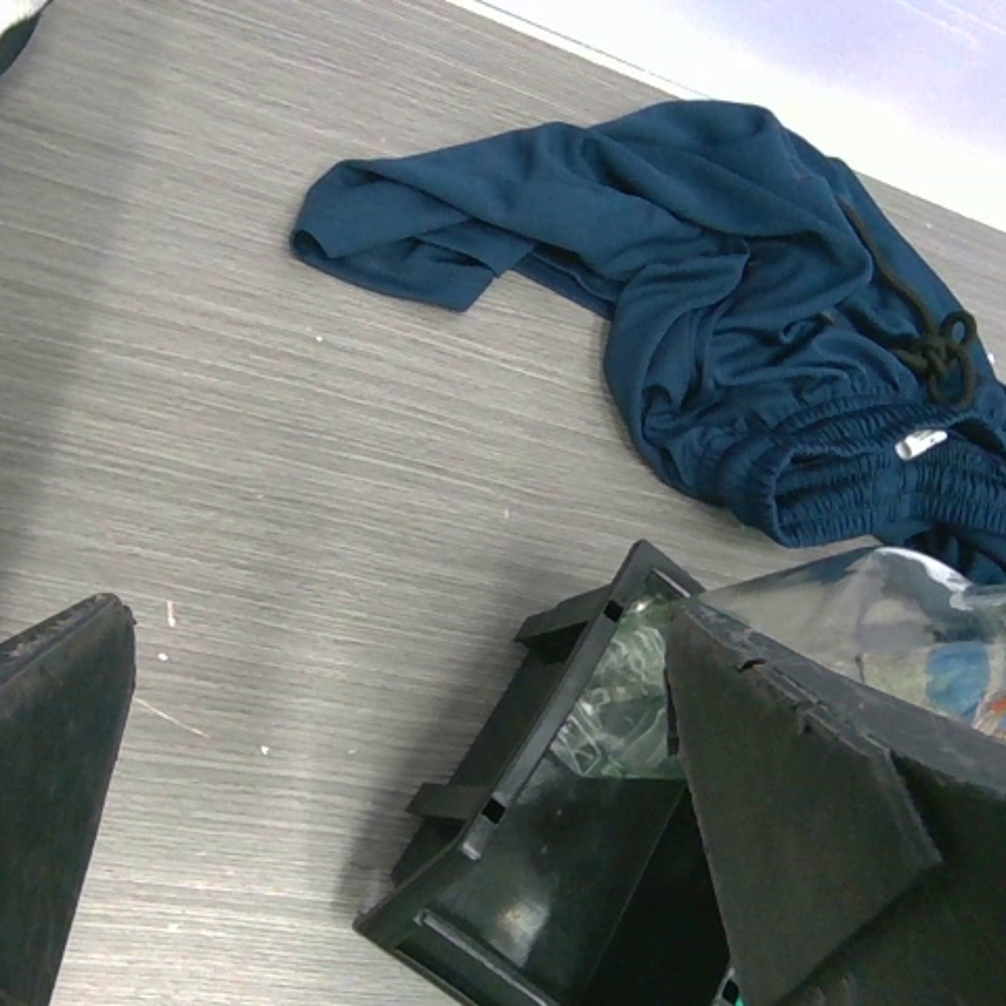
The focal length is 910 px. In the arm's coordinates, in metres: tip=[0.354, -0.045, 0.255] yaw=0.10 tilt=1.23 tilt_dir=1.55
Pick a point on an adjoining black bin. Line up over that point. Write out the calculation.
Adjoining black bin: at (545, 910)
Spot straight below the gripper: (203, 740)
Error right in the picture ≈ 0.149 m
Error up in the picture ≈ -0.066 m
Picture right, in the arm's axes = (cos(yaw), sin(yaw)) = (cos(0.10), sin(0.10)) = (0.995, 0.100)
Picture up, in the arm's axes = (-sin(yaw), cos(yaw)) = (-0.100, 0.995)
Move = error right × picture right + error up × picture up = 0.149 × (0.995, 0.100) + (-0.066) × (-0.100, 0.995) = (0.155, -0.051) m
Target = tip + move = (0.354, -0.045) + (0.155, -0.051) = (0.509, -0.096) m
Distance to move = √(0.155² + (-0.051)²) = 0.163 m
Already lined up (within 0.02 m)? 0.163 ≥ 0.02, so no
